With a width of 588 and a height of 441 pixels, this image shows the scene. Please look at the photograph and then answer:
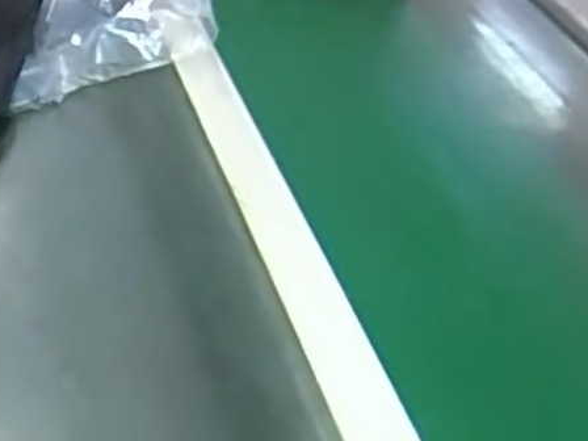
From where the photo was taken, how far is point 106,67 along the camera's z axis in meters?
0.603

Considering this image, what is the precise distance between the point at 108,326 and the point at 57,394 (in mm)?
47

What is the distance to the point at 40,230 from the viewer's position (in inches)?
19.83

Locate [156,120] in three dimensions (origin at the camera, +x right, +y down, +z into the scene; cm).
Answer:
(-8.4, -6.2, 57.9)

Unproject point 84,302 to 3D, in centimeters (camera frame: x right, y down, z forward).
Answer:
(-10.4, 4.1, 46.8)

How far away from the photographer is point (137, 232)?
507mm

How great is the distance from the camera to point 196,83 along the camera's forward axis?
2.022ft

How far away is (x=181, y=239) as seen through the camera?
19.93 inches

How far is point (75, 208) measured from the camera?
0.519 meters

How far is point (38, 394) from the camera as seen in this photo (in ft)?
1.376

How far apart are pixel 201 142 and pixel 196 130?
11 millimetres

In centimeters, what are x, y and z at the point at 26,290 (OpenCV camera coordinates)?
(-13.4, 3.6, 47.0)

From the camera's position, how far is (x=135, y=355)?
0.446 m

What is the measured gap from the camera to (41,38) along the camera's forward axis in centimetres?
61.6

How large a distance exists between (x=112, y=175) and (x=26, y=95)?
0.271 feet
